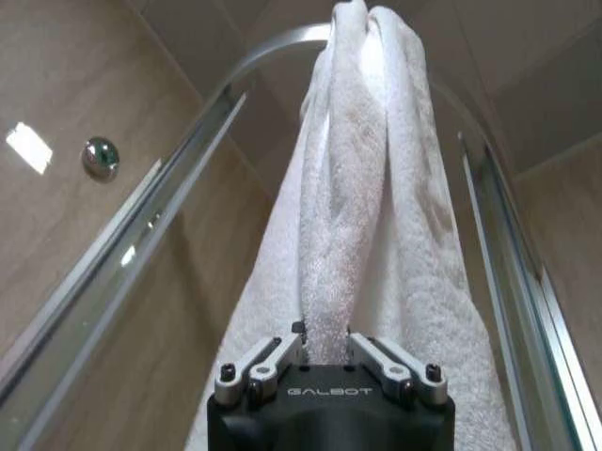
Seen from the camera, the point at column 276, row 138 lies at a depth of 128.7 centimetres.
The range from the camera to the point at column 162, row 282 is 91.8 centimetres.
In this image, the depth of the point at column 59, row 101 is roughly 87.2 centimetres.
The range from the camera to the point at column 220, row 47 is 114.2 centimetres.
